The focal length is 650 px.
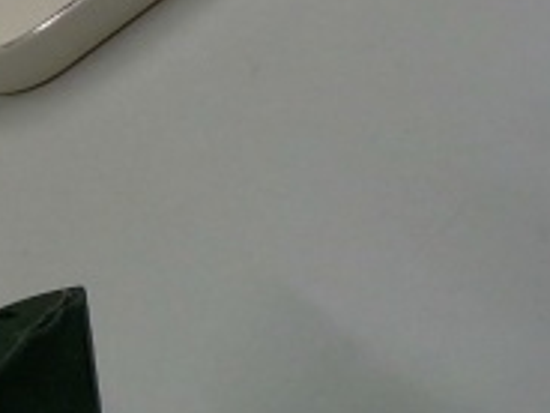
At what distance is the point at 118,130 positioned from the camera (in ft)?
0.615

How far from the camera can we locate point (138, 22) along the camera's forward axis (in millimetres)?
218

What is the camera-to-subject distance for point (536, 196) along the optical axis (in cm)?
13.5

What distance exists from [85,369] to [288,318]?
0.177 ft

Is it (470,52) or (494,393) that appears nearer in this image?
(494,393)

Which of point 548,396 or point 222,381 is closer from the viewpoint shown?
point 548,396

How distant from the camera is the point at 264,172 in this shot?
0.162 meters

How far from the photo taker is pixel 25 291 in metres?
0.159

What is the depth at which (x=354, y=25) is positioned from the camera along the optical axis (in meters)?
0.188

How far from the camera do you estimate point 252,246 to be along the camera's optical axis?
14.8cm

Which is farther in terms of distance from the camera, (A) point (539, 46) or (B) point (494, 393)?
(A) point (539, 46)

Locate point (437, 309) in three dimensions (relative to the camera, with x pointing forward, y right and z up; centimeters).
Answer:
(12.5, 3.2, -2.0)

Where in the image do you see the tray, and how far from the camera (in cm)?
[37, 31], 19.3 cm

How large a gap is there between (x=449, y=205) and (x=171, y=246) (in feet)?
0.212

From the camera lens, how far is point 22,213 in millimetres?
176

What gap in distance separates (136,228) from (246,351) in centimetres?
4.7

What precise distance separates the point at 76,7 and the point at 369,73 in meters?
0.087

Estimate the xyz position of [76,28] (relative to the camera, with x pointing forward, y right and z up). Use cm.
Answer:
(20.2, -5.7, 5.1)
